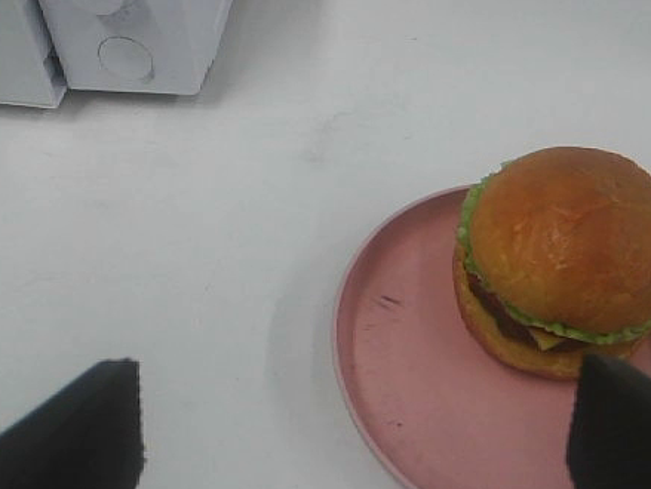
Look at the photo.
Any idea how far pixel <473, 237> is from the burger near <574, 255>, in centimetres? A rough figure will do.
Answer:
5 centimeters.
How far off is pixel <114, 221> from the pink plate near <402, 396>, in centimetres? A rough figure will do.
Answer:
21 centimeters.
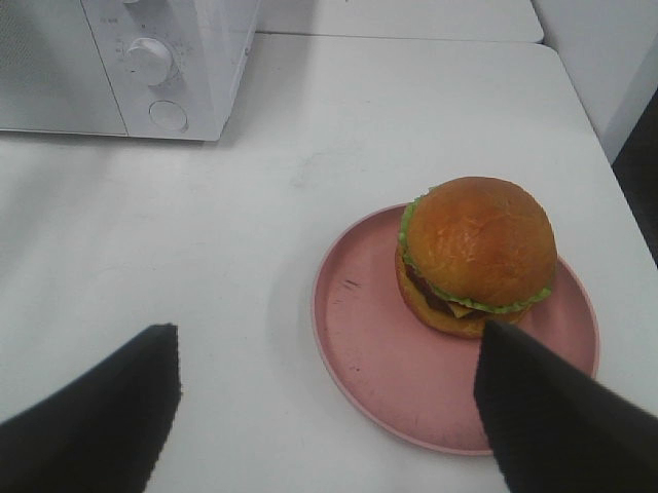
Any idea how far the burger near <478, 252> is from the pink plate near <380, 359>, in centimetres? A rough figure will do.
Answer:
11 centimeters.
How far off is pixel <428, 261> from pixel <549, 151>, in centimetres? A rough figure will do.
Answer:
28 centimeters.
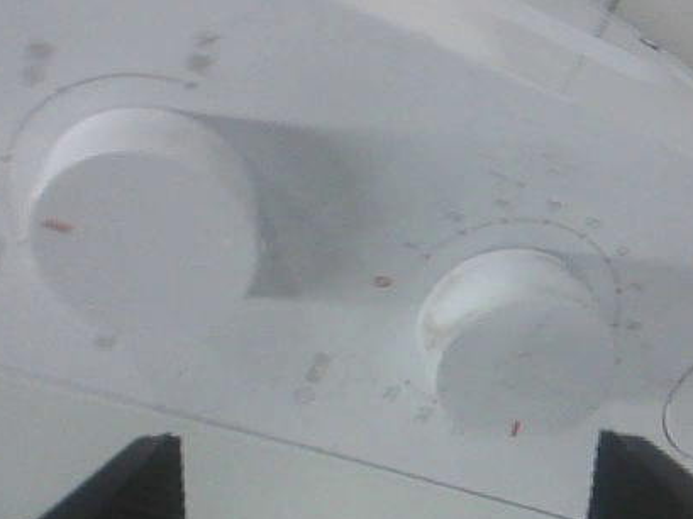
Any idea how far pixel <612, 260> is from pixel <75, 455>, in centimetres? A rough figure will do.
Answer:
12 centimeters.
How far off is pixel <448, 346> from pixel <160, 382>, in centimetres? A rough figure will do.
Answer:
6 centimeters.
